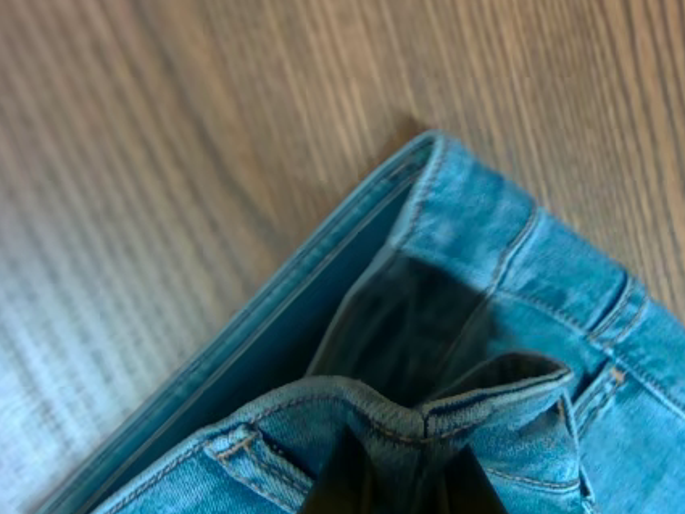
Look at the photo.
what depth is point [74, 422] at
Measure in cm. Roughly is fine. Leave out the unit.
17

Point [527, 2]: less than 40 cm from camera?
Yes

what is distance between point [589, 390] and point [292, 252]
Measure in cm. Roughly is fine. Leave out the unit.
12

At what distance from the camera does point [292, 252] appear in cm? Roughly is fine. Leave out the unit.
17

